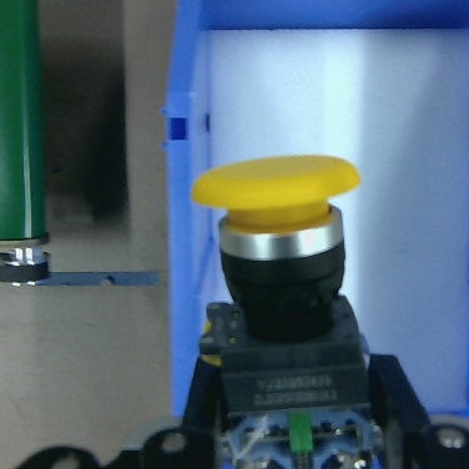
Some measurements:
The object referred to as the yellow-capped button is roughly 39 millimetres long.
